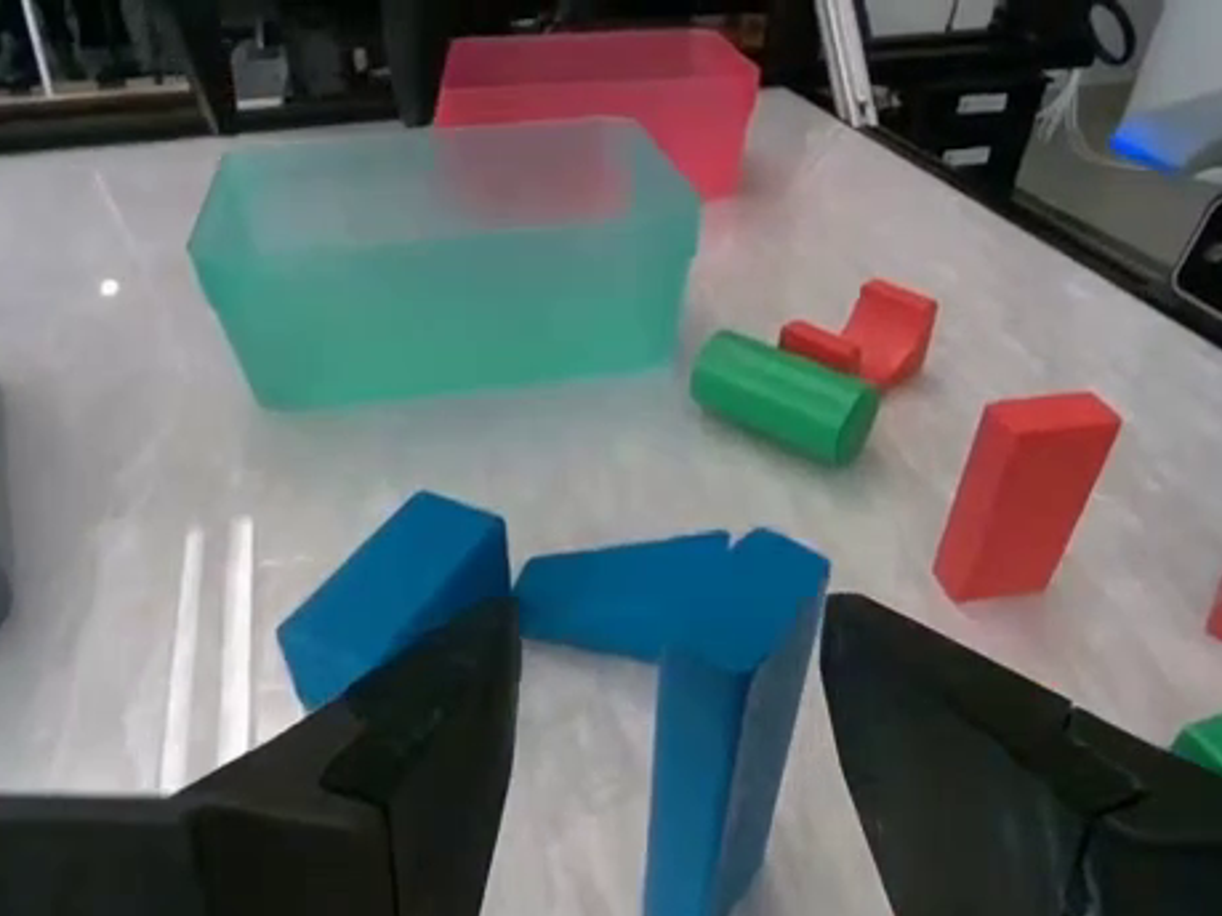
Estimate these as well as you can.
The range from the camera to the green bar at (x=802, y=403) is 290mm.
The range from the camera to the blue block at (x=429, y=568) is 218mm.
The object referred to as the green bar at (x=802, y=403) is roughly 64mm long.
The true width of the green bar at (x=802, y=403) is 29mm.
The distance from the camera to the red bar at (x=1044, y=435) is 213mm.
